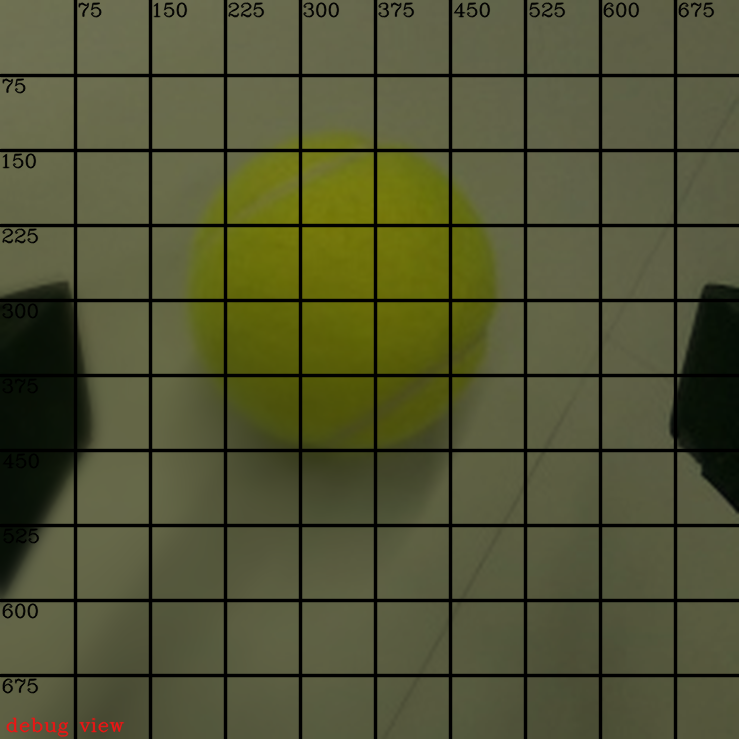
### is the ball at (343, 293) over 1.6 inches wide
yes

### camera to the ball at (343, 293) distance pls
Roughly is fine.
5 inches

